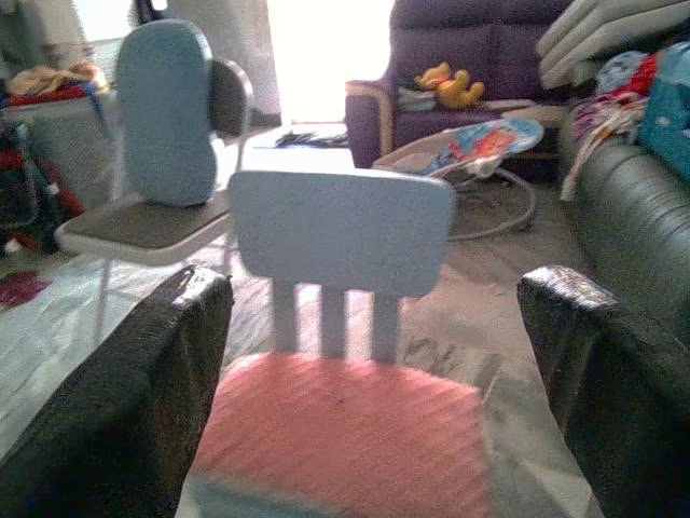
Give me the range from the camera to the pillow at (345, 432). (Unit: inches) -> 23.2 in.
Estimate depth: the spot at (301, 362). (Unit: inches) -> 28.1 in.
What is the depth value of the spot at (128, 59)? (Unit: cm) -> 111.1 cm.
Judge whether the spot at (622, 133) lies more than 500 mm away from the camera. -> Yes.
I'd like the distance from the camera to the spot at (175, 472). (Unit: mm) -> 70 mm.
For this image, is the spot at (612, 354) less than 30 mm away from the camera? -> No.
